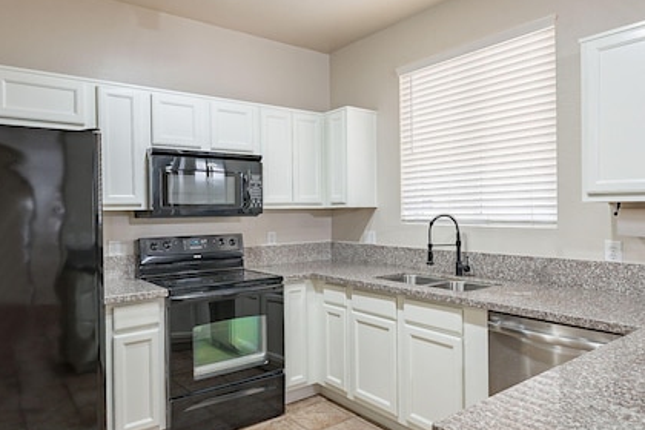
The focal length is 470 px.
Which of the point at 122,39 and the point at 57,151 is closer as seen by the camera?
the point at 57,151

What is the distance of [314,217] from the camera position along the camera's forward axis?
4.05 meters

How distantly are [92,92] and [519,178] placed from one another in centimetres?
252

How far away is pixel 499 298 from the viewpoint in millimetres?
2177

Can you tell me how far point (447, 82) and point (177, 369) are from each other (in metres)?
2.47

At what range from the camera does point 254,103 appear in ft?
11.2

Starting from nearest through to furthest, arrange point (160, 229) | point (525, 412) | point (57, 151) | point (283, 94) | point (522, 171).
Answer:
1. point (525, 412)
2. point (57, 151)
3. point (522, 171)
4. point (160, 229)
5. point (283, 94)

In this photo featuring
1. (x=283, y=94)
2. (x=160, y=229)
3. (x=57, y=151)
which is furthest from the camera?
(x=283, y=94)

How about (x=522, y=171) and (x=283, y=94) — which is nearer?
(x=522, y=171)

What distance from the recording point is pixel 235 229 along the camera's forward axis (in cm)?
361

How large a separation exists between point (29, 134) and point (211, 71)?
165cm

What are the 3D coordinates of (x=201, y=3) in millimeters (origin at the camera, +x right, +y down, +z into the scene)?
(-804, -1417, 3147)

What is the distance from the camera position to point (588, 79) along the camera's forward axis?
6.69 ft

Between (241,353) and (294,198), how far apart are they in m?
1.22

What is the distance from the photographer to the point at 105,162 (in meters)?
2.78

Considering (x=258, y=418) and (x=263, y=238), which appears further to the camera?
(x=263, y=238)

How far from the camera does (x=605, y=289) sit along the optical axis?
2286 millimetres

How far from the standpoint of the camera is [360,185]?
3.63 metres

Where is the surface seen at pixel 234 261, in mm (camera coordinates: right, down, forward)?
(-653, 347, 3513)

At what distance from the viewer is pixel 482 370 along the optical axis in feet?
7.12

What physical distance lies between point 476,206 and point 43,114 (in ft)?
8.41

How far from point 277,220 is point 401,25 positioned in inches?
70.2

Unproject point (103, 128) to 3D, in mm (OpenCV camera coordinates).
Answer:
(-1266, -505, 2752)
